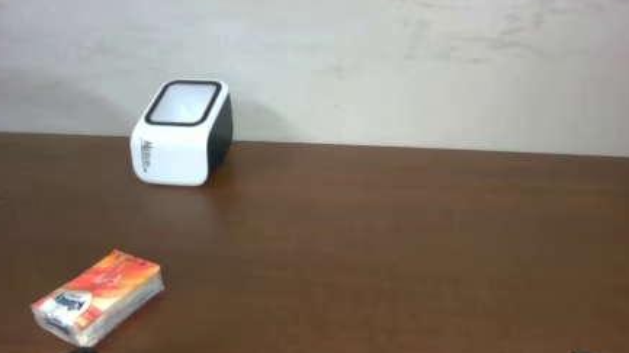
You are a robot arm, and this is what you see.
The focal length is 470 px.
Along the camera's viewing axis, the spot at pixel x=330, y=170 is 568 mm out.
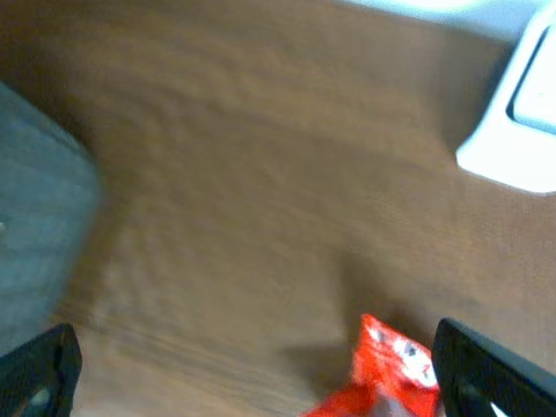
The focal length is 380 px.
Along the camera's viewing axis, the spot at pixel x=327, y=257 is 375 mm out.
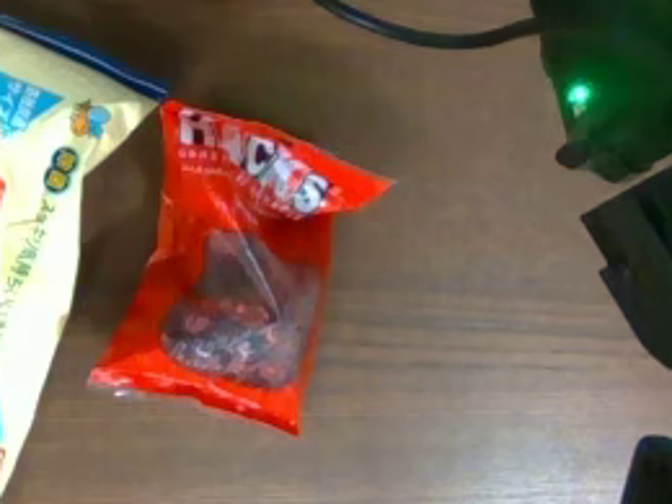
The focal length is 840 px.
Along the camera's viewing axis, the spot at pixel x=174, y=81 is 396 mm out.
